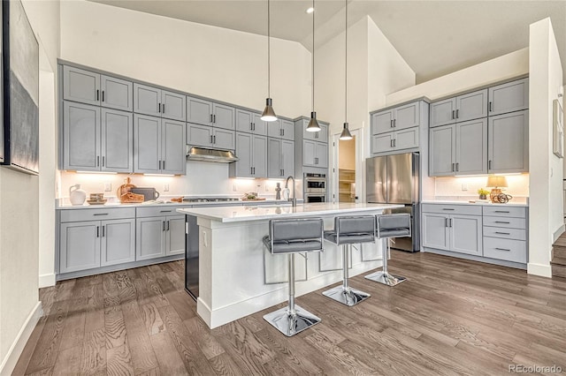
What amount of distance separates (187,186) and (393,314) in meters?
3.80

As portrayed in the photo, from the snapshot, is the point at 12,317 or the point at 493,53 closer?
the point at 12,317

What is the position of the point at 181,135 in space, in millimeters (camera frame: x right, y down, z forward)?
(-1670, -868, 4359)

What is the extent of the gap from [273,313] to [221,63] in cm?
480

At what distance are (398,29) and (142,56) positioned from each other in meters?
4.88

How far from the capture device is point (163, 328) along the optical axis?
82.3 inches

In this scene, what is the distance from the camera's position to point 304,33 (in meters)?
5.95

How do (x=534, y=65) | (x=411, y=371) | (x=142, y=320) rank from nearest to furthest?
(x=411, y=371) < (x=142, y=320) < (x=534, y=65)

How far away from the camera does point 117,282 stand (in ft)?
10.3

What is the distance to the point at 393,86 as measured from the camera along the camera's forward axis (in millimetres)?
5855

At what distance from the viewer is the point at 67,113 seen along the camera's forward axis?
3.36m

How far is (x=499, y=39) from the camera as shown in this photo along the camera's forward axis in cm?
475

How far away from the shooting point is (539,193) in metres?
3.35

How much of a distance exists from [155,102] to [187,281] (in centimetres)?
281

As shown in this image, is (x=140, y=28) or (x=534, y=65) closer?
(x=534, y=65)

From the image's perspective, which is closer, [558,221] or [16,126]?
[16,126]

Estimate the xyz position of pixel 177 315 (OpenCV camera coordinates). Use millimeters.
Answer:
(-924, 1117, 2311)

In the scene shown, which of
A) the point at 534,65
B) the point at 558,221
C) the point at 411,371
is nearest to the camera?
the point at 411,371

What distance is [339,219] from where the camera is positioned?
250cm

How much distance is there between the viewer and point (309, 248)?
7.03 ft

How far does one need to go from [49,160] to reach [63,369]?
242 cm

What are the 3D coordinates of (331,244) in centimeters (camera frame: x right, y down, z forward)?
(56, 66, 310)

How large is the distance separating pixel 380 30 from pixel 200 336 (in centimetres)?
625
